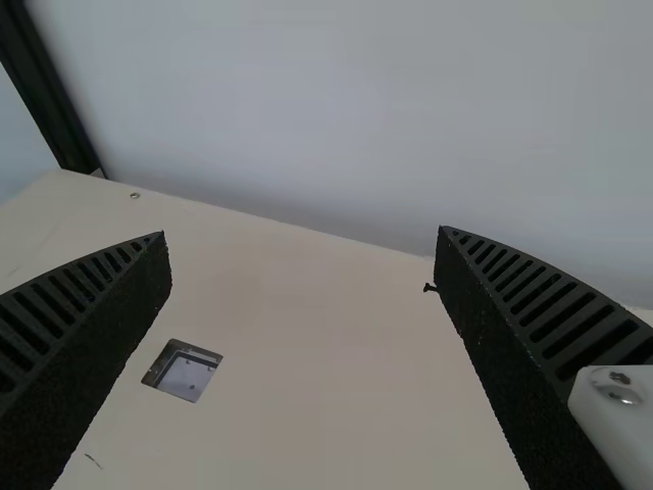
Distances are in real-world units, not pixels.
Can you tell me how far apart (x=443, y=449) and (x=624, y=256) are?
0.307 meters

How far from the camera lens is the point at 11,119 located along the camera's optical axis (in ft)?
2.054

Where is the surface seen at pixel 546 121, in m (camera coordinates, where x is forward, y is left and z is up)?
(0.386, -0.213, 0.119)

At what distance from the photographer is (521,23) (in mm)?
341

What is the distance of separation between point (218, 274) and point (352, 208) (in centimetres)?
19.1

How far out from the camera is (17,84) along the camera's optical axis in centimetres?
53.7

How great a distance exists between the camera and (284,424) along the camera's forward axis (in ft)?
1.149

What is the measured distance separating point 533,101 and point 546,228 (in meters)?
0.153

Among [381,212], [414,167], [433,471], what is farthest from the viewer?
[381,212]

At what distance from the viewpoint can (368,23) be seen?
0.382 metres

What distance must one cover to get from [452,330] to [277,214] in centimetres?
30.1

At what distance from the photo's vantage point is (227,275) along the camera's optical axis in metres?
0.473

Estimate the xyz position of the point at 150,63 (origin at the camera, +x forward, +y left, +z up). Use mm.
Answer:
(497, 221, 226)

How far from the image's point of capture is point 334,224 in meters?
0.560

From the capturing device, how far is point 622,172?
39.2cm

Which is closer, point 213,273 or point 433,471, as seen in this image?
point 433,471

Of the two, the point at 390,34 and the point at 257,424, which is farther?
the point at 390,34

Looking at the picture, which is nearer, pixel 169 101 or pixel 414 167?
pixel 414 167

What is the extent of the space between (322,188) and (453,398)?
29.8 centimetres

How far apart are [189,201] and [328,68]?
0.906 feet

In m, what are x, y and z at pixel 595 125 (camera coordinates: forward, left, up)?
(0.373, -0.252, 0.112)

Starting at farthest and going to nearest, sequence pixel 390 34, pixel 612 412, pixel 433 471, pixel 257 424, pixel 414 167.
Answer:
pixel 414 167, pixel 390 34, pixel 257 424, pixel 433 471, pixel 612 412

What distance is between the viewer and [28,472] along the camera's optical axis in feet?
0.216
